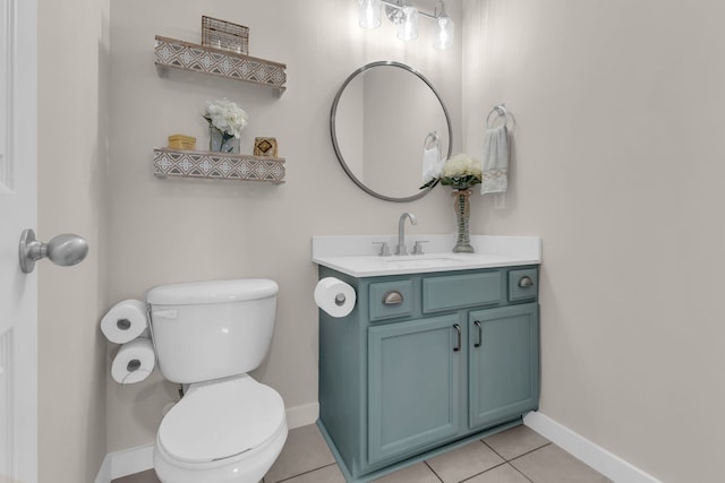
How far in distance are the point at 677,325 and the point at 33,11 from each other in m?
1.88

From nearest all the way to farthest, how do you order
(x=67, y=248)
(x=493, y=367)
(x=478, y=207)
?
(x=67, y=248), (x=493, y=367), (x=478, y=207)

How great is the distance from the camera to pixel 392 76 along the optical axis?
201cm

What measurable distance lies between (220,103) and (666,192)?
1745mm

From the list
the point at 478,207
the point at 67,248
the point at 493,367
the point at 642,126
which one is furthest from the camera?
the point at 478,207

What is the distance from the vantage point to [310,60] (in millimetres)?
1787

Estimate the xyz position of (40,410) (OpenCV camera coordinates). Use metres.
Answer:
(-0.73, 0.38, 0.81)

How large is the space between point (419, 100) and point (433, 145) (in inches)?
10.8

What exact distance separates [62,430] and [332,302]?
85cm

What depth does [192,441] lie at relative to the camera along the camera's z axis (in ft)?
3.37

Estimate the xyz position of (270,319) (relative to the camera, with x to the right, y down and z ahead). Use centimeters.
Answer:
(-39, 33, 149)

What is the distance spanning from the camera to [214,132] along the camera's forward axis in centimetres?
152

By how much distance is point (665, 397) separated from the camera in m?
1.29

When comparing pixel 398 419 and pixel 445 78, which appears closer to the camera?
pixel 398 419

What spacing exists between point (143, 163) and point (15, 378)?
3.92 feet

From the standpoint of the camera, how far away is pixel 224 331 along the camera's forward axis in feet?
4.50

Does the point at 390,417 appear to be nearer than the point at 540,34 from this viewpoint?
Yes

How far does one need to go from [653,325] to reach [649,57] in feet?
3.29

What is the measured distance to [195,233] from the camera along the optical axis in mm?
1559

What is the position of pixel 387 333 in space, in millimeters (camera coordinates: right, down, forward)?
(100, 359, 1390)

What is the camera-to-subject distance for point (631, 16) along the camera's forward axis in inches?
54.5

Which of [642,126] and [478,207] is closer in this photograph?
[642,126]

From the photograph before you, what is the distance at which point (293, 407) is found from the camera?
1.79 metres
